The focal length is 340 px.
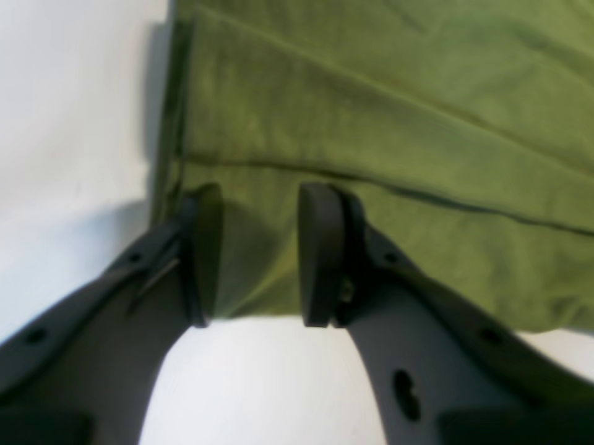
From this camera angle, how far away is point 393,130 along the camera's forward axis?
0.149m

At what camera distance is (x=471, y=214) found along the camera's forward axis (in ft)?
0.571

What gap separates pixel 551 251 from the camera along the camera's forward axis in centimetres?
20.7

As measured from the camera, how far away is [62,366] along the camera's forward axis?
0.169ft

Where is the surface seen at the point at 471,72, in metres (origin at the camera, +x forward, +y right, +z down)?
(0.183, 0.090, -0.078)

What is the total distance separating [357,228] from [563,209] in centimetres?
18.5

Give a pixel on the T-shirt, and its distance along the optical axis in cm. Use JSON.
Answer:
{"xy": [393, 124], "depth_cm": 14.8}

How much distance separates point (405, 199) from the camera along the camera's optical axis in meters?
0.154

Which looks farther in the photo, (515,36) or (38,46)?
(515,36)

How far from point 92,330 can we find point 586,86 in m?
0.304

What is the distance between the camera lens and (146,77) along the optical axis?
0.367 feet

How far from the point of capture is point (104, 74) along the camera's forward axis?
10.6 centimetres

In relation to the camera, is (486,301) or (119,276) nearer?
(119,276)

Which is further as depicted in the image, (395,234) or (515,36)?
(515,36)

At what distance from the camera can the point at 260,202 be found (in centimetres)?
12.1

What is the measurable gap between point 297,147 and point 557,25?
202mm

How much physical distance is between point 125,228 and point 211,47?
70 mm

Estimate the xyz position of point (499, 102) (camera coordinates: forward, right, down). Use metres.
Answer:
(0.195, 0.111, -0.066)
